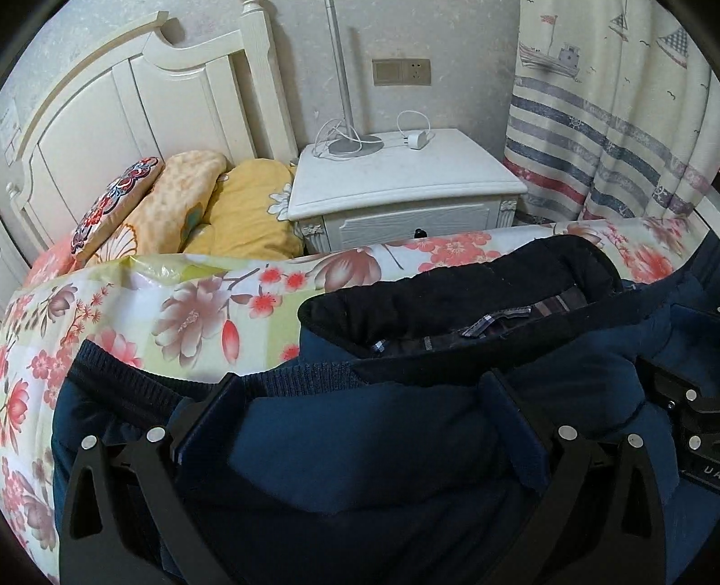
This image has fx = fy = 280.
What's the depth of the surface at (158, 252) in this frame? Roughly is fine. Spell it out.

Eighteen inches

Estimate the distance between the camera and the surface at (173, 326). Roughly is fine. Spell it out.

Seven inches

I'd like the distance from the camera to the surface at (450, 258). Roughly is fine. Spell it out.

Seven inches

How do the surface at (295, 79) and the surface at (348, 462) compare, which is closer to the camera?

The surface at (348, 462)

